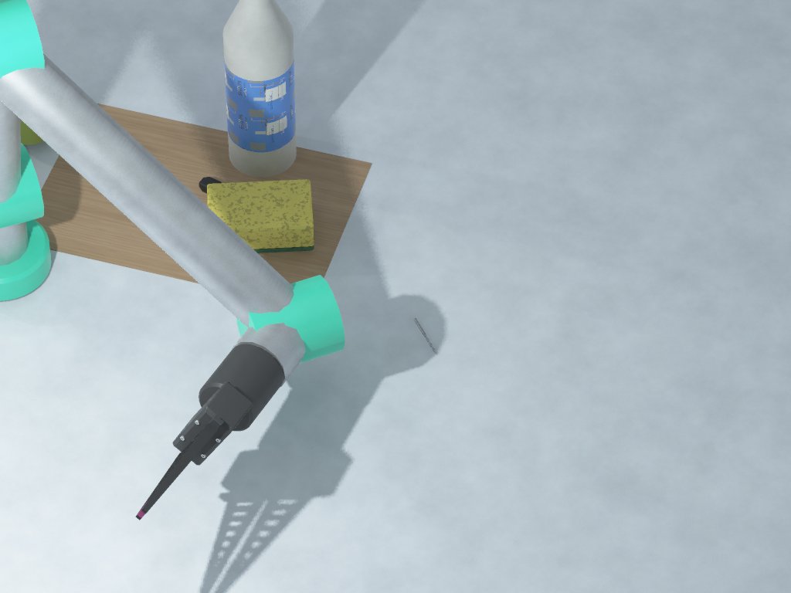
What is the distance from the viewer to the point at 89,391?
3156 mm

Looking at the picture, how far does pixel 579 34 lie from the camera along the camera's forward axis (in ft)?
11.55

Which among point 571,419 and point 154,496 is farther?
point 571,419

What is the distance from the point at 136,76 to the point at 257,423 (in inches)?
21.15

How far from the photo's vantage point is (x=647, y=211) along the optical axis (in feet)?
10.93

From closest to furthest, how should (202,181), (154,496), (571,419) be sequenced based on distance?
(154,496) → (571,419) → (202,181)

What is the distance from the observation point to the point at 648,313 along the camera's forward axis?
10.607ft

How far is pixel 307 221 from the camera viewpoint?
128.54 inches

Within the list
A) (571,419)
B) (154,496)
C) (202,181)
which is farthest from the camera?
(202,181)

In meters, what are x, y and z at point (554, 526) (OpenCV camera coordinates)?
(0.160, 0.232, 3.042)

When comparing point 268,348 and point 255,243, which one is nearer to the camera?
point 268,348

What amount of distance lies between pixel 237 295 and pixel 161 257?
269 mm

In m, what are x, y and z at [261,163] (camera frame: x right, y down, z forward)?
(-0.149, -0.148, 3.345)

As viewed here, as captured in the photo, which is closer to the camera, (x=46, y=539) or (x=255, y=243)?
(x=46, y=539)

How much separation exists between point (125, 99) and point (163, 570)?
0.67 metres

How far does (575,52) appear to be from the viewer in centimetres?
350.1

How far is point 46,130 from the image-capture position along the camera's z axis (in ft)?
9.66

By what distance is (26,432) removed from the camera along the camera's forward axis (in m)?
3.12

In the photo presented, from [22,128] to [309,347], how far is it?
19.56 inches

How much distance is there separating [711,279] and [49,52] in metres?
0.82

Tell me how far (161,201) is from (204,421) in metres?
0.23

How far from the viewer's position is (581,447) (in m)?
3.11

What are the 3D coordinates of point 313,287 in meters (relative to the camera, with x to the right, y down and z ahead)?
(-0.084, -0.009, 3.066)
